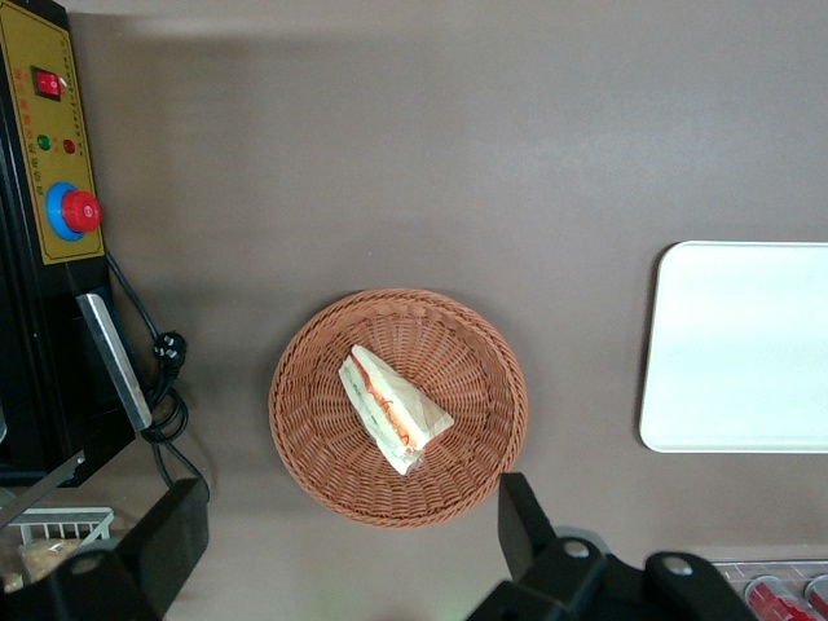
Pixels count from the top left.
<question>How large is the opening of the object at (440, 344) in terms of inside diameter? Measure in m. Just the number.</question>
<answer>0.274</answer>
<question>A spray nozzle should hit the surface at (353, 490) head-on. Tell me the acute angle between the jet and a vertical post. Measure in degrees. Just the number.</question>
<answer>54</answer>
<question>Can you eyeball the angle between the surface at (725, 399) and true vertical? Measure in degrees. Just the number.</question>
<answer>89</answer>
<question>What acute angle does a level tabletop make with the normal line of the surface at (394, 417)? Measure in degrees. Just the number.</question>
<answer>45</answer>
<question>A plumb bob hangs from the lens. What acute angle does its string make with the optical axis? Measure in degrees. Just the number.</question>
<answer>12</answer>
